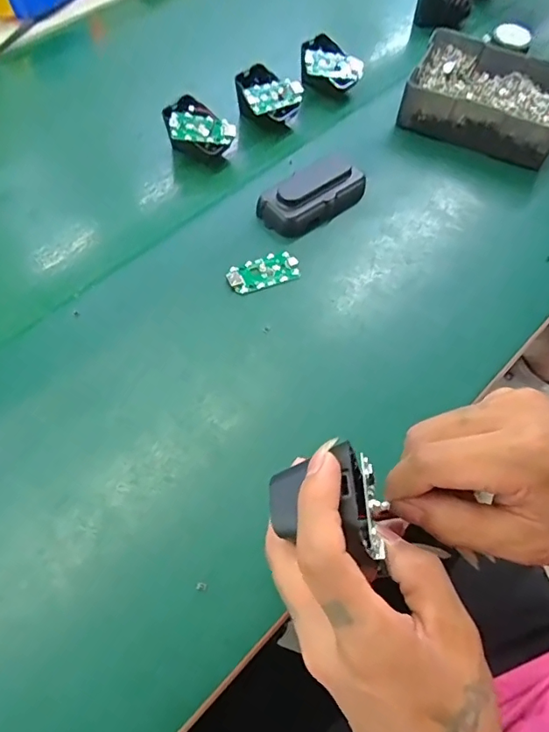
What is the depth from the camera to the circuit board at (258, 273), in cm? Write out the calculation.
Edge pixels: (227, 284), (298, 261)
Physical size parallel to the image plane ≈ 6.6 cm
Apparent size = √((298 − 227)² + (284 − 261)²) = 75 px
Focal length ≈ 490 px
Distance from the camera = focal length × physical size ÷ apparent size = 490 × 6.6 ÷ 75 = 43.1 cm
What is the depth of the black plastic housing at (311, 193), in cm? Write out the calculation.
Edge pixels: (266, 227), (360, 169)
Physical size parallel to the image plane ≈ 10.5 cm
Apparent size = √((360 − 266)² + (227 − 169)²) = 110 px
Distance from the camera = focal length × physical size ÷ apparent size = 490 × 10.5 ÷ 110 = 46.8 cm
